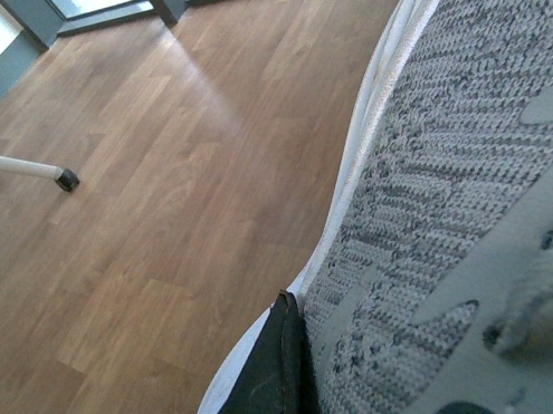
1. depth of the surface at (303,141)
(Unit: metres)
Looks like 0.832 metres.
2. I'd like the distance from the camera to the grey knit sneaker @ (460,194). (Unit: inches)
I'd estimate 3.0 inches.
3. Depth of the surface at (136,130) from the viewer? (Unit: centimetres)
The surface at (136,130) sits about 115.1 centimetres away.
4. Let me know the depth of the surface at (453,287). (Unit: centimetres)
Approximately 8.4 centimetres.
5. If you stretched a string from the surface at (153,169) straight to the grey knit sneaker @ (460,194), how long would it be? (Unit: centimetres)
Roughly 98.7 centimetres.
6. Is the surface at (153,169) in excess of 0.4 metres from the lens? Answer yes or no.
yes
